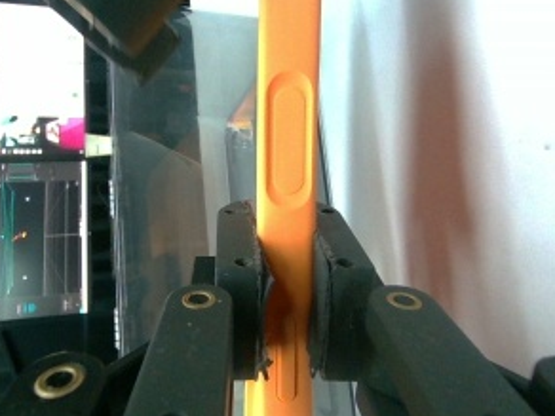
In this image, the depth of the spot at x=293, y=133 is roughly 0.087 m.
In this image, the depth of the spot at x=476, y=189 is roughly 0.131 m.
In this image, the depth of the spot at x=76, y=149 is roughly 1.445 m.
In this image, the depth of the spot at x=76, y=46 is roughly 1.496 m.
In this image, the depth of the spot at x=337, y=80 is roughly 0.199 m.
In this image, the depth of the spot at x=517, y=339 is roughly 0.120 m.
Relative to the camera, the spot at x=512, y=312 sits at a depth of 0.121 m.
